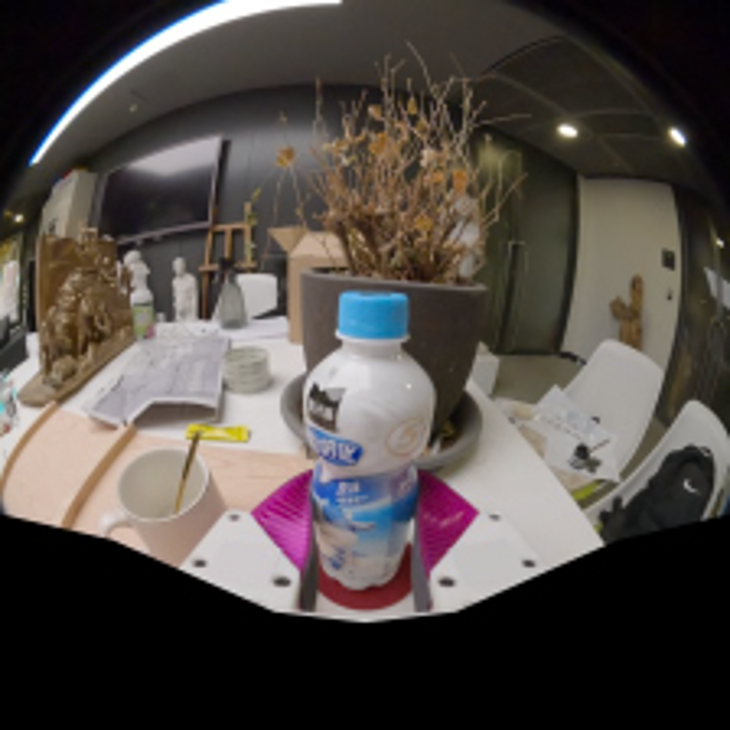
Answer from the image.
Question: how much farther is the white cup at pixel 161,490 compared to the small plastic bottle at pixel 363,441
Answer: 8.5 centimeters behind.

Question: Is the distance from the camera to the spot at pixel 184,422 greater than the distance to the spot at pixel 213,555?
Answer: yes

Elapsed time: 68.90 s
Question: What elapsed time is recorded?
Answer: 68.90 s

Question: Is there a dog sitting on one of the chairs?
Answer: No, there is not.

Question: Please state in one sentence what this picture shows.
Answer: The picture shows a gripper around a white and blue bottle at a cluttered table, with a mug and a large potted plant with dry branches nearby.

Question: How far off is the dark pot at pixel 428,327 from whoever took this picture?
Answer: It's about 25.4 centimeters away.

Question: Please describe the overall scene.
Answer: The scene is an indoor room with dark walls, ceiling lights and a wall-mounted screen, viewed through a wide circular lens. A white table holds papers, sculptures, a mug and a large plant pot, while white chairs stand to the right. A gripper with magenta pads is visible in the foreground.

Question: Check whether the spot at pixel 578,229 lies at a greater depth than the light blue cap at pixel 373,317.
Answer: yes

